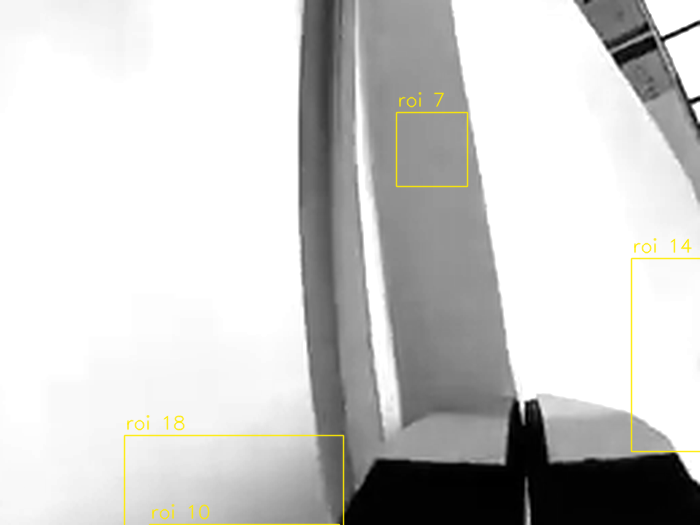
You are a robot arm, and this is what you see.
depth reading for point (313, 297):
126 millimetres
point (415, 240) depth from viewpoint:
126 millimetres
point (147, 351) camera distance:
92 millimetres
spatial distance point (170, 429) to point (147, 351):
13 millimetres
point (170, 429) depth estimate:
90 millimetres
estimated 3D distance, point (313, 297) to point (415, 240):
26 millimetres
